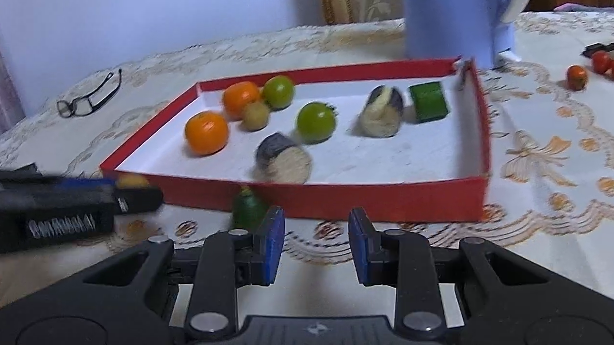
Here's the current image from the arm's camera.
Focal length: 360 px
Please work out how wide the green tomato at (316, 119) is. 34 millimeters.
What is the depth value of the green tomato at (316, 119)? 307 millimeters.
Depth estimate for the green cut chunk at (429, 101), please. 300 millimeters.
